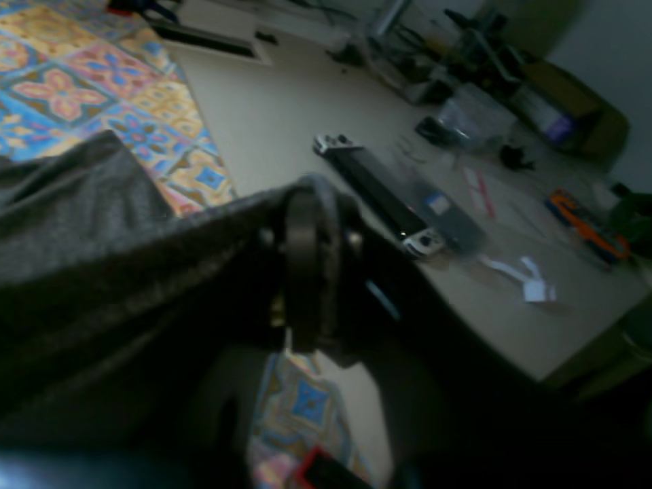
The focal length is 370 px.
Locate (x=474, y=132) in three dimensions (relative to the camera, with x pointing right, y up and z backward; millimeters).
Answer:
(316, 238, -800)

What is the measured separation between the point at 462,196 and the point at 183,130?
0.484 metres

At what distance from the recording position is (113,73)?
1.417ft

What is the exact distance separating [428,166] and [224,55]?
0.395 metres

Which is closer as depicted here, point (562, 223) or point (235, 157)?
point (235, 157)

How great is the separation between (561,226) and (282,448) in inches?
31.40

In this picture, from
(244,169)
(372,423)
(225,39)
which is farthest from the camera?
(225,39)

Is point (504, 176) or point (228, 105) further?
point (504, 176)

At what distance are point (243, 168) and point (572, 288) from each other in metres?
0.592

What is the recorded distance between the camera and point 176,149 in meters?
0.404

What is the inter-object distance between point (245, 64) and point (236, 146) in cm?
22.2

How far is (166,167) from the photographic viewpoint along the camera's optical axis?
0.382m

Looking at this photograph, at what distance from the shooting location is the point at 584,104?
110.4 centimetres

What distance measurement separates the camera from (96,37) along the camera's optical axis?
0.455m

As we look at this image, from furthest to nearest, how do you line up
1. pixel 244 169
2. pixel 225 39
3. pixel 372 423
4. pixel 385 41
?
1. pixel 385 41
2. pixel 225 39
3. pixel 244 169
4. pixel 372 423

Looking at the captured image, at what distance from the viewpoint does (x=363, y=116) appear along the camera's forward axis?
2.276 ft

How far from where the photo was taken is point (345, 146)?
567mm

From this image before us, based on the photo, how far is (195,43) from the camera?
22.21 inches

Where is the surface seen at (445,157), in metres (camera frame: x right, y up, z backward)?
(0.240, 0.176, -0.756)

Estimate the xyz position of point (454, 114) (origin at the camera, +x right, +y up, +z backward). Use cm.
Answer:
(27.6, 28.0, -80.6)

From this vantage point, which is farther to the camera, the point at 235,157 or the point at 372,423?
the point at 235,157

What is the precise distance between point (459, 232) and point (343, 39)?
55.5 centimetres

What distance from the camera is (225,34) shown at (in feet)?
2.073
